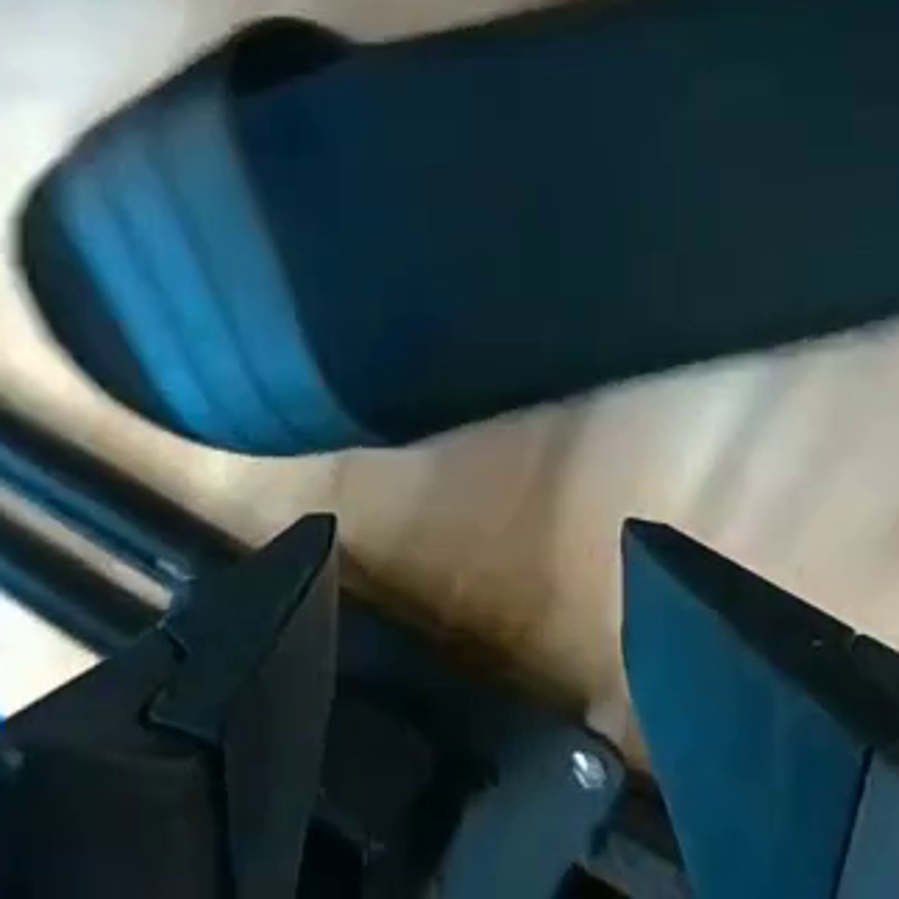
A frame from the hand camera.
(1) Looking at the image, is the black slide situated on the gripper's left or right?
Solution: I'm going with left.
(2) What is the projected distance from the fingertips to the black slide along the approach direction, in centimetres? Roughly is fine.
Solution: Roughly 10 centimetres.
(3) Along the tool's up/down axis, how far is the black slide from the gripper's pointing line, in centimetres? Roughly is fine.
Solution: Roughly 2 centimetres up.
